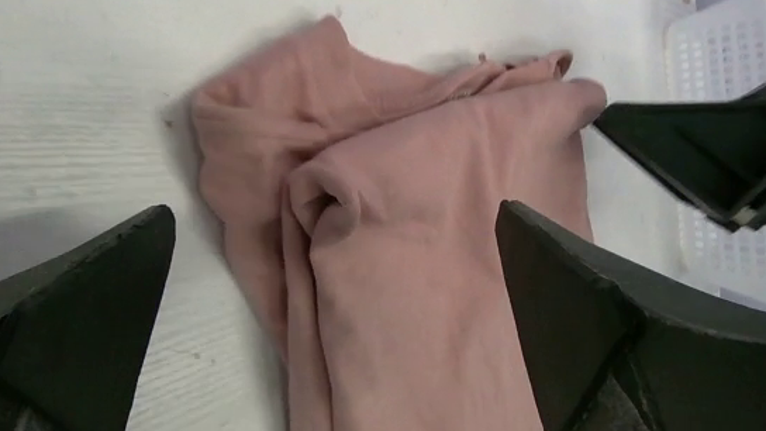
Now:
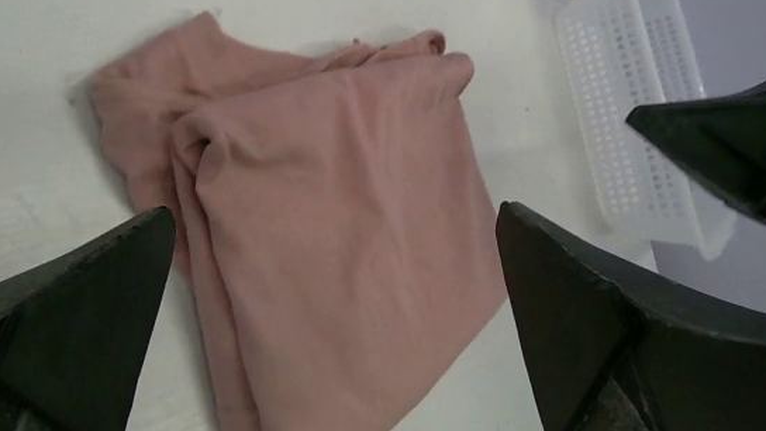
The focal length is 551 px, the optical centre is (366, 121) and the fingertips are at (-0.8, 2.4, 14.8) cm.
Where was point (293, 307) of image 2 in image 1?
[398, 397]
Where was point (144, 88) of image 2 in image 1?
[258, 118]
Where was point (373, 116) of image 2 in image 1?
[504, 159]
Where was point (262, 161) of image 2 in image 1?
[386, 220]
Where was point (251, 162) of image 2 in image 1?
[374, 222]
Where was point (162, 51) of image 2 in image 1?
[280, 67]
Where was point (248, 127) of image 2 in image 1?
[378, 181]
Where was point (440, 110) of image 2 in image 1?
[565, 149]
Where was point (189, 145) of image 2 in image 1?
[308, 201]
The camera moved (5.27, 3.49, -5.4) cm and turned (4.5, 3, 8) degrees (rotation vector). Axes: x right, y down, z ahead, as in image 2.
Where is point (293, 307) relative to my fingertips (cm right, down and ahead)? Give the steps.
Match in image 1: (398, 397)
Lens distortion: small
With the camera's turn undone = (398, 397) rotated by (-4.5, -3, -8) degrees = (413, 447)
Parallax in y = 447 - 307 = 140 px
Pixels from centre = 447 - 121 = 326 px
Depth = (focal length * move down - pixels from centre * move ahead) / parallax = (551 * 3.49 - 326 * (-5.4)) / 140 = (1922.99 - (-1760.4)) / 140 = 3683.39 / 140 = 26.3 cm
Right of the camera = (x - centre x) * depth / focal length = (293 - 366) * 26.3 / 551 = -3.5 cm
Down from the camera = (y - centre y) * depth / focal length = (307 - 121) * 26.3 / 551 = 8.9 cm
From the fingertips = (right, down, depth) - fingertips = (-3.5, 8.9, 26.3) - (-0.8, 2.4, 14.8) = (-2.7, 6.5, 11.5) cm
Is that point where the fingertips would close? no
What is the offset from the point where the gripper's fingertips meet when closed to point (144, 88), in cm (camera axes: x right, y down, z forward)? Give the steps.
Match in image 1: (258, 118)
Lens distortion: small
With the camera's turn undone = (258, 118) rotated by (-4.5, -3, -8) degrees = (231, 179)
Parallax in y = 179 - 88 = 91 px
Pixels from centre = 179 - 121 = 58 px
Depth = (focal length * move down - pixels from centre * move ahead) / parallax = (551 * 3.49 - 58 * (-5.4)) / 91 = (1922.99 - (-313.2)) / 91 = 2236.19 / 91 = 24.6 cm
Right of the camera = (x - centre x) * depth / focal length = (144 - 366) * 24.6 / 551 = -9.9 cm
Down from the camera = (y - centre y) * depth / focal length = (88 - 121) * 24.6 / 551 = -1.5 cm
From the fingertips = (right, down, depth) - fingertips = (-9.9, -1.5, 24.6) - (-0.8, 2.4, 14.8) = (-9.1, -3.9, 9.8) cm
Is that point where the fingertips would close? no
